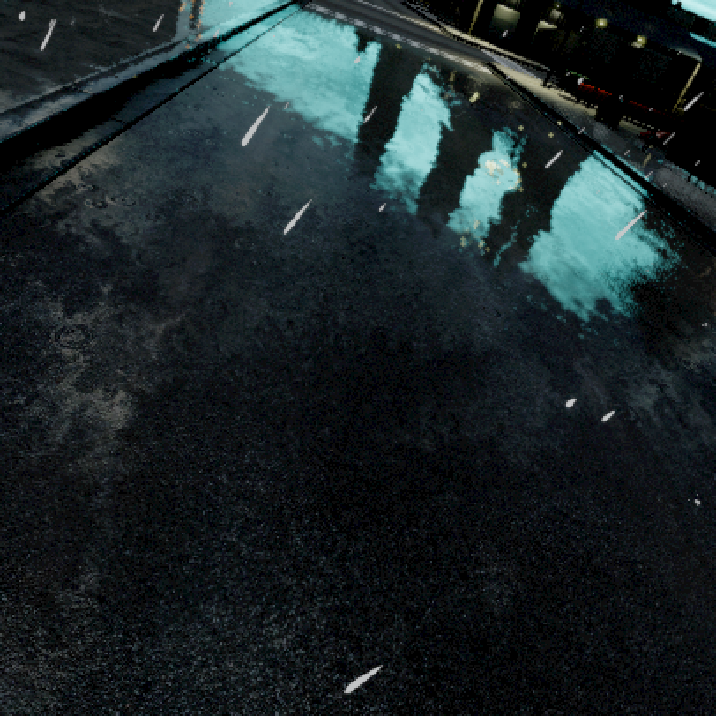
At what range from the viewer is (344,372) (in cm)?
432

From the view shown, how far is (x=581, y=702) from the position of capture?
283 centimetres

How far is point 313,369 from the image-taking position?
4245 mm

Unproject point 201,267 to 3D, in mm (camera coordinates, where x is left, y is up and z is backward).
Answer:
(1331, 807, -4903)

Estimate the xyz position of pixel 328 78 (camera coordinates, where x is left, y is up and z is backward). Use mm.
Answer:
(713, 7011, -13509)

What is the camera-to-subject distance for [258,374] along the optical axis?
4.02 m

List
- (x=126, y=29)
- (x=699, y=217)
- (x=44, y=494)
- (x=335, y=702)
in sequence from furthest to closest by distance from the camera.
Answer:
(x=699, y=217)
(x=126, y=29)
(x=44, y=494)
(x=335, y=702)

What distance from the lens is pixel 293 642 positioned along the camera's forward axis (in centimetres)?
268

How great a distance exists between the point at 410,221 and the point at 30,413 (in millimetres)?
5189

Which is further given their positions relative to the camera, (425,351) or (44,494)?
(425,351)

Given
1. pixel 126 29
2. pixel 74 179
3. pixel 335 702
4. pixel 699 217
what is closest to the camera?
pixel 335 702

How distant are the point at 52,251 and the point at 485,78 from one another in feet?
86.6

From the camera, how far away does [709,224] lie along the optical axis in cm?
1197

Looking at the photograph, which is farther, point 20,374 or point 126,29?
point 126,29

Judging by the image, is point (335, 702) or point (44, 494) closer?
point (335, 702)

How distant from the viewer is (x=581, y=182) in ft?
41.9

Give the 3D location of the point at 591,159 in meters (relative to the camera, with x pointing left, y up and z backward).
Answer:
(-7.04, 6.00, -16.01)

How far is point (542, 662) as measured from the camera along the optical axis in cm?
294

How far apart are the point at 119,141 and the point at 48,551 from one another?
526cm

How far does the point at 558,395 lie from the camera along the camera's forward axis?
495cm

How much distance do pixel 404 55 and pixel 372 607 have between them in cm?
2461

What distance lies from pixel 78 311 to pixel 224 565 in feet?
7.07

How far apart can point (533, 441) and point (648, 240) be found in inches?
310
